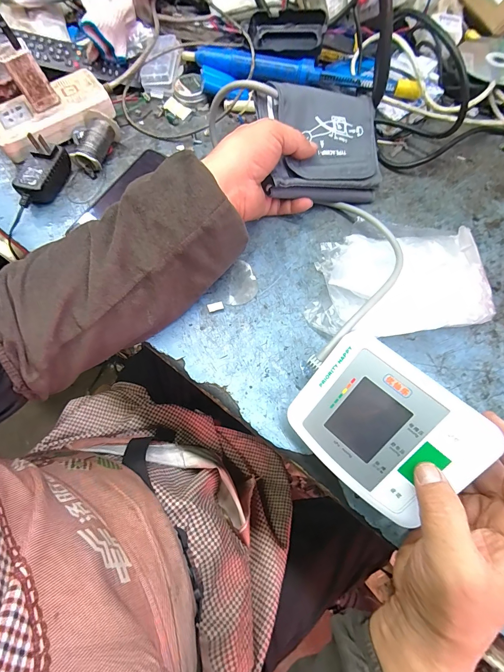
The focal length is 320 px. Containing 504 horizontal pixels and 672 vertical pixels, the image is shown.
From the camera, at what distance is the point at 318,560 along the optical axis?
1.644 feet

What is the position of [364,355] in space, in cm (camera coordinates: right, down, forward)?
(8.8, 1.5, 25.0)

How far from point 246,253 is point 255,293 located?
0.054 metres

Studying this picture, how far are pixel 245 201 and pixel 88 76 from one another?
12.22 inches

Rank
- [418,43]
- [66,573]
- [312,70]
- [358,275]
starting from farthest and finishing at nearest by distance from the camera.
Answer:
[418,43], [312,70], [358,275], [66,573]

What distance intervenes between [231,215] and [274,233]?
0.349ft

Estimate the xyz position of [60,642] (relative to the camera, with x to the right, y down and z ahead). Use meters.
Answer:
(-0.108, 0.172, 0.180)

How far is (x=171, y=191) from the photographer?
279 mm

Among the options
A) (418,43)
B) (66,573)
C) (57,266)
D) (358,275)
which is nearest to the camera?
(66,573)

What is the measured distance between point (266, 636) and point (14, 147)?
2.264 feet

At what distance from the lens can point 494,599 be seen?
0.188 metres

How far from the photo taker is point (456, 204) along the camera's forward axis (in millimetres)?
414

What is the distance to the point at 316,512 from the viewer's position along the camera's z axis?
559 millimetres

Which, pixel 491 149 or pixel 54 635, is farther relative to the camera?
pixel 491 149

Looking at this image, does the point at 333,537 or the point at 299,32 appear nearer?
the point at 299,32

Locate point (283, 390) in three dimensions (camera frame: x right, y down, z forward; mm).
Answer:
(31, 53, 314)

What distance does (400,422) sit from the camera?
9.52 inches

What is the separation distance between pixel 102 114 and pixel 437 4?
0.522m

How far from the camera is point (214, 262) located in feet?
1.024

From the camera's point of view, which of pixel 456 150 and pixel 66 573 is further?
pixel 456 150

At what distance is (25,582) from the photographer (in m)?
0.184

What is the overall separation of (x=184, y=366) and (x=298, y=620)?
1.401ft

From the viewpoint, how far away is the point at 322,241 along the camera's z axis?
387 mm
